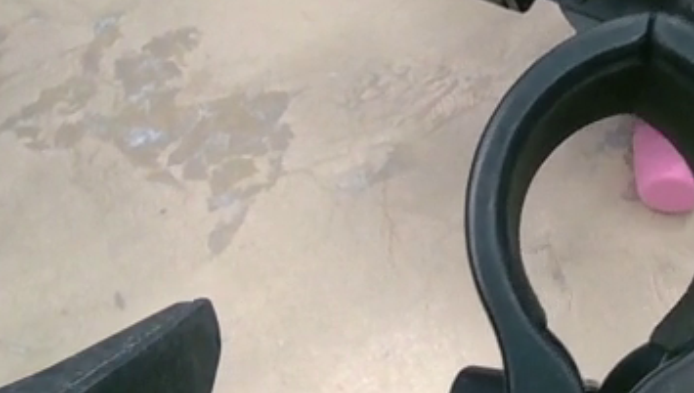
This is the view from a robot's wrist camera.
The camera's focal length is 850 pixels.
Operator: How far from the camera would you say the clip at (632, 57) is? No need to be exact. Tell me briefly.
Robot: The estimated depth of the clip at (632, 57) from the camera is 12 cm.
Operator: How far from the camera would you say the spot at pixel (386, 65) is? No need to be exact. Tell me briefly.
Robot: The estimated depth of the spot at pixel (386, 65) from the camera is 55 cm.
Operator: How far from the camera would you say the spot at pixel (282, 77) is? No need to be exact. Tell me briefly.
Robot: The estimated depth of the spot at pixel (282, 77) from the camera is 55 cm.
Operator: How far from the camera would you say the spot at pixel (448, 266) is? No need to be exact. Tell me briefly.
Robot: The estimated depth of the spot at pixel (448, 266) from the camera is 47 cm.
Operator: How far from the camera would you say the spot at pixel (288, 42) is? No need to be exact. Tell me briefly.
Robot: The estimated depth of the spot at pixel (288, 42) from the camera is 57 cm.
